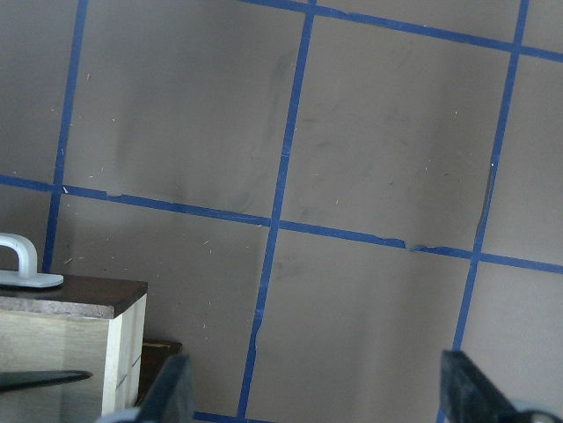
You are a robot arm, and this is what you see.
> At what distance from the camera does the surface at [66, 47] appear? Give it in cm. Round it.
Approx. 43 cm.
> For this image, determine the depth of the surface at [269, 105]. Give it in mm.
Approx. 447 mm.
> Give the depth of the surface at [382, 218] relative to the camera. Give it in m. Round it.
Approx. 0.46 m.
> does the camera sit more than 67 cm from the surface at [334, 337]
No.
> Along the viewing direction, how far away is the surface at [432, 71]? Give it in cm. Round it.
Approx. 45 cm.
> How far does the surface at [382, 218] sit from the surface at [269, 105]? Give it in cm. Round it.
Approx. 18 cm.
